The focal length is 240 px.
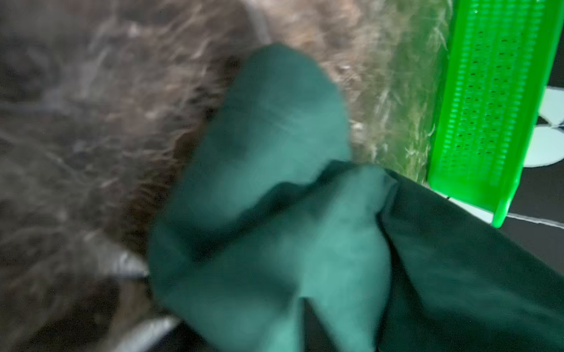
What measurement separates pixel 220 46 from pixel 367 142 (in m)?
0.144

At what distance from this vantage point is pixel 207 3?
0.070 m

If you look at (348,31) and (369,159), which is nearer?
(348,31)

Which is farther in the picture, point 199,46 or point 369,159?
point 369,159

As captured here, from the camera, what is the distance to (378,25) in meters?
0.171

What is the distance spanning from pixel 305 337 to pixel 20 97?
0.091 meters

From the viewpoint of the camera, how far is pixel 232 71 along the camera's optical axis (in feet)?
0.267

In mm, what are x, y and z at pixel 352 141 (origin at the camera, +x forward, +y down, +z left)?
(171, -22, -46)

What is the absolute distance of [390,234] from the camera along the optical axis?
0.167m

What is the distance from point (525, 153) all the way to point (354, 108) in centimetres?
31.7

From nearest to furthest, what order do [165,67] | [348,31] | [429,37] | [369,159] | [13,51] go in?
[13,51]
[165,67]
[348,31]
[369,159]
[429,37]

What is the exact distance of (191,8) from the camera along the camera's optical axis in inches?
2.60

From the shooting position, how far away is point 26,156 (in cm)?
4.4

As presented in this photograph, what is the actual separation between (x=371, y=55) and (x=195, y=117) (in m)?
0.143

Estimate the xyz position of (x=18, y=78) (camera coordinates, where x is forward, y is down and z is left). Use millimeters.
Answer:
(41, -18, 52)

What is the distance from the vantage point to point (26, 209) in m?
0.045

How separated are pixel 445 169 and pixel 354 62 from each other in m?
0.334

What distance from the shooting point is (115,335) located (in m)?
0.065

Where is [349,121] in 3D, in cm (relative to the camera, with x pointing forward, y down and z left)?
(16.3, -3.3, -4.2)

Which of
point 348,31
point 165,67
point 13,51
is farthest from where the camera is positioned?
point 348,31

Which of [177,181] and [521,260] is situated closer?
[177,181]

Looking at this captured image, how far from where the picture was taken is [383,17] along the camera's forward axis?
0.177 metres

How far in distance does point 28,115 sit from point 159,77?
3.0 centimetres
